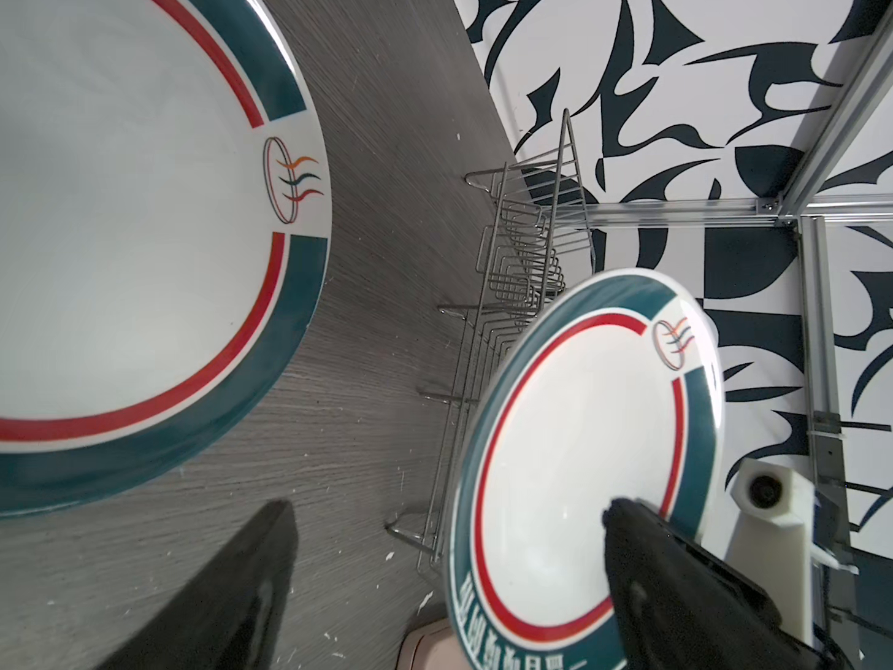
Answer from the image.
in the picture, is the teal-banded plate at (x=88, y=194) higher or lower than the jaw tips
higher
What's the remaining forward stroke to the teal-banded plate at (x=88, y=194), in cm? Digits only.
9.1
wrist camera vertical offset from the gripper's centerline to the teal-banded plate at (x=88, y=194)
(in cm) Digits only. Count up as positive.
+4.9
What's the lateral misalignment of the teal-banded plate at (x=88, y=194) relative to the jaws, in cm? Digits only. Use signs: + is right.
-13.0
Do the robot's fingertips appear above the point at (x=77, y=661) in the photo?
yes
